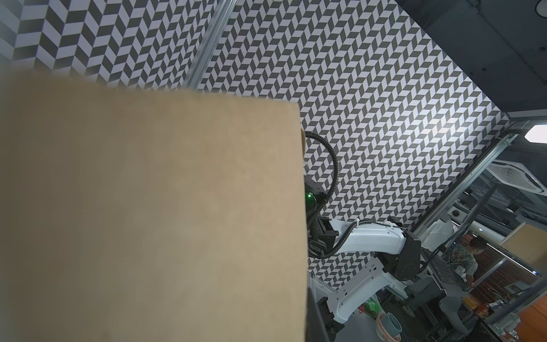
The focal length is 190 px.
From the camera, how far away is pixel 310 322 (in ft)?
0.22

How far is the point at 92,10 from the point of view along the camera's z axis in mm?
335

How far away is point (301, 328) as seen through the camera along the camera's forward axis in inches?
2.36

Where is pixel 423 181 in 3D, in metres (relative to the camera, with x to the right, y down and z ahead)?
(0.538, -0.013, 0.775)

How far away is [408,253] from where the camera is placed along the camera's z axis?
430 mm

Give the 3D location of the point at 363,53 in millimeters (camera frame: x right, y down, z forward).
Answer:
(250, -414, 646)

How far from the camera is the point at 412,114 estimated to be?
0.70 metres

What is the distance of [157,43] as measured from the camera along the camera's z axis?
473 mm

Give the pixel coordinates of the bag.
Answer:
(148, 207)

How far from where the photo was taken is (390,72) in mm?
664

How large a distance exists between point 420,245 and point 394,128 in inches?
17.50

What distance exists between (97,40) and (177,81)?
0.25 m

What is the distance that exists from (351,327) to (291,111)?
79.0 centimetres

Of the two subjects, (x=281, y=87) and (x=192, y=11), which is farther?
(x=281, y=87)

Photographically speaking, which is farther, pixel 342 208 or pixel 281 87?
pixel 342 208

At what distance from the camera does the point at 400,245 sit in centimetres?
42.4

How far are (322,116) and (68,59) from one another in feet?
2.06

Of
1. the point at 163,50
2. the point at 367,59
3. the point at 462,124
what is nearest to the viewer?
the point at 163,50
